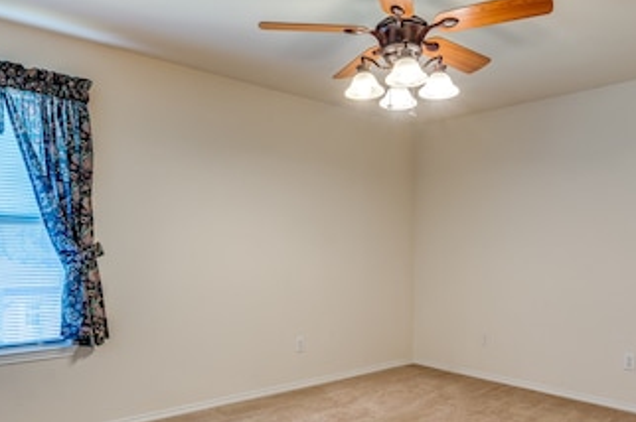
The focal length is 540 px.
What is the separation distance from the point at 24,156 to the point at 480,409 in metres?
3.60

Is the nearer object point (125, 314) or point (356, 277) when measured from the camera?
point (125, 314)

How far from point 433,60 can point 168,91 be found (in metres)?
2.10

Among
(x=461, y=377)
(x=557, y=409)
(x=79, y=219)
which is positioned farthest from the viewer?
(x=461, y=377)

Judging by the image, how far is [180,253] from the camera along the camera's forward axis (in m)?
4.01

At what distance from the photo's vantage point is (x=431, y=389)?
4.61 meters

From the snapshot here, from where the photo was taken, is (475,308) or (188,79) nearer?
(188,79)

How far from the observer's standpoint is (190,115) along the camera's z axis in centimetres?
410

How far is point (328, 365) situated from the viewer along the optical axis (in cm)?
490

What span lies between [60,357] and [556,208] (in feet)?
13.0

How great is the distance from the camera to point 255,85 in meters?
4.49

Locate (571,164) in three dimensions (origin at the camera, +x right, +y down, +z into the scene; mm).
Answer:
(2111, -375, 4527)

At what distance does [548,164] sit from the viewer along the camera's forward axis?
4670 mm

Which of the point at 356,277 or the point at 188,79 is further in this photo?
the point at 356,277

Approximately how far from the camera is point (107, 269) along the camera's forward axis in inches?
143

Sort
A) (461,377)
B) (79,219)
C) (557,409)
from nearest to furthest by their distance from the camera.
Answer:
(79,219)
(557,409)
(461,377)

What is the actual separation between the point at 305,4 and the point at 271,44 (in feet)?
2.01

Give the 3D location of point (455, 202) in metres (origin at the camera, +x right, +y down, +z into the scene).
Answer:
(1.35, -0.07, 5.33)

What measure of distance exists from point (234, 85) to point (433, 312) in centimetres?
294

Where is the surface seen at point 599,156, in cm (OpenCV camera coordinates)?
(226, -42, 436)

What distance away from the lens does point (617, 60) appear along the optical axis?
3.75 m

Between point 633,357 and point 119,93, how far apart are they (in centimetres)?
422

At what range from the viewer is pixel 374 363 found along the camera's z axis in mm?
5271
